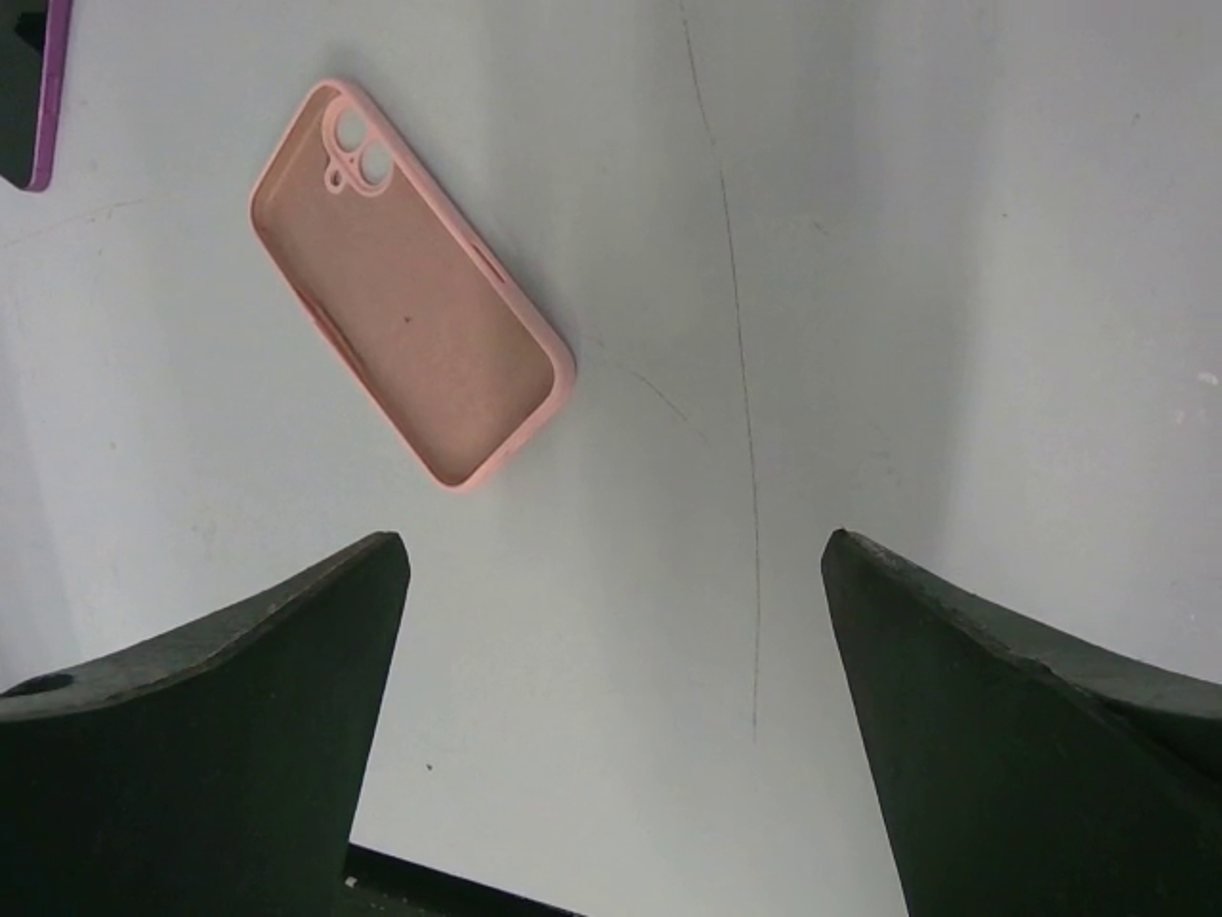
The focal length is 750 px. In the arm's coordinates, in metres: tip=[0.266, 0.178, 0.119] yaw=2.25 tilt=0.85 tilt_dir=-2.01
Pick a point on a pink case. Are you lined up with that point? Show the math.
Pink case: pixel (407, 360)
Spot straight below the gripper: (762, 473)
Error right in the image ≈ -0.141 m
Error up in the image ≈ 0.037 m
Image right, in the arm's axes = (cos(yaw), sin(yaw)) = (cos(2.25), sin(2.25)) = (-0.628, 0.778)
Image up, in the arm's axes = (-sin(yaw), cos(yaw)) = (-0.778, -0.628)
Move = error right × image right + error up × image up = -0.141 × (-0.628, 0.778) + 0.037 × (-0.778, -0.628) = (0.060, -0.133) m
Goal = tip + move = (0.266, 0.178) + (0.060, -0.133) = (0.326, 0.045) m
Distance to move = √(0.060² + (-0.133)²) = 0.146 m
Lined up (within 0.02 m)? 0.146 ≥ 0.02, so no
